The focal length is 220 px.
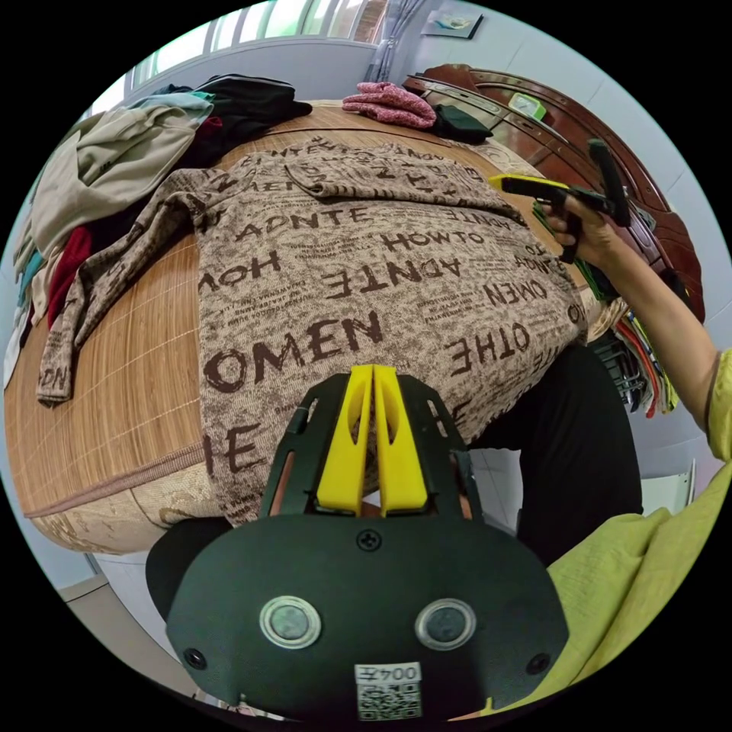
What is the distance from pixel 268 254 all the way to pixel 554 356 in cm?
60.1

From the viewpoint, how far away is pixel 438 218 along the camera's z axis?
0.400m

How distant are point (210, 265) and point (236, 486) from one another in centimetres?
30.7

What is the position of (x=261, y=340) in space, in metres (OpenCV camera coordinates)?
(-0.130, -0.039, 0.242)

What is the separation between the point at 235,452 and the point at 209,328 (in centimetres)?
15.9

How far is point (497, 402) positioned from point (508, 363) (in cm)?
7.4

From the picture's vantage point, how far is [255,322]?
0.248 m

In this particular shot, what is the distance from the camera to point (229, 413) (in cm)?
20.4

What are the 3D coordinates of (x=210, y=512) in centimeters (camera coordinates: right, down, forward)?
(-19.3, 17.1, 18.7)

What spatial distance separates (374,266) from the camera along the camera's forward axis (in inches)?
12.18

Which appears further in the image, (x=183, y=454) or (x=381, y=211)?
(x=381, y=211)

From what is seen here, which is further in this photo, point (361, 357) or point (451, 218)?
point (451, 218)

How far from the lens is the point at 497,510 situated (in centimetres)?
96.4

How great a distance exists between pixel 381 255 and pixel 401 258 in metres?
0.033

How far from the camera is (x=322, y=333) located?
25.8cm

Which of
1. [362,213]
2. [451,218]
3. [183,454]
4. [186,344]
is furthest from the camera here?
[451,218]

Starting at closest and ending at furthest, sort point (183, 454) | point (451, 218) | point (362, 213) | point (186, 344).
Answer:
point (183, 454)
point (186, 344)
point (362, 213)
point (451, 218)

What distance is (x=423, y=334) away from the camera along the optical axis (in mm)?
284

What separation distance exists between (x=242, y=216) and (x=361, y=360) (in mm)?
355

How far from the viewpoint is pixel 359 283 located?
0.967ft

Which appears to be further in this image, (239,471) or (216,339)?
(216,339)

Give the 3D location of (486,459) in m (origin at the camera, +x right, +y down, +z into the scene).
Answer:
(0.686, 0.506, 1.095)

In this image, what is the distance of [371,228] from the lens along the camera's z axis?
0.341 meters
